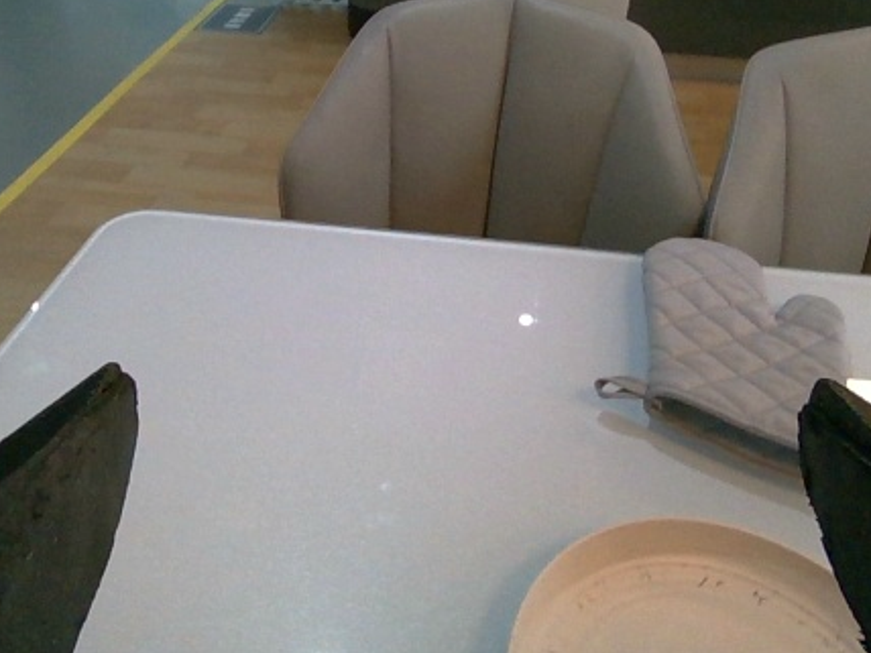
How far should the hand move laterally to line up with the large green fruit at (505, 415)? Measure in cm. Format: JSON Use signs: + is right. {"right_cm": null}
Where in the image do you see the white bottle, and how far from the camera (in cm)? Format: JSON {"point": null, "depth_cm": null}
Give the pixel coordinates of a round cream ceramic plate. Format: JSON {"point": [697, 625]}
